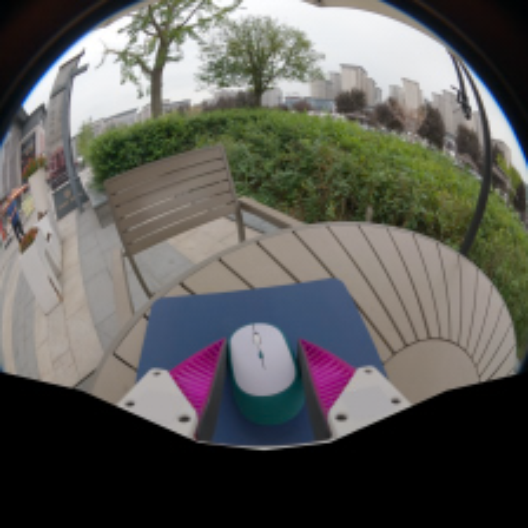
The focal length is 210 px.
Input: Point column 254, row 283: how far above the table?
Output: Approx. 0 centimetres.
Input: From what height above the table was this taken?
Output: Approx. 20 centimetres.
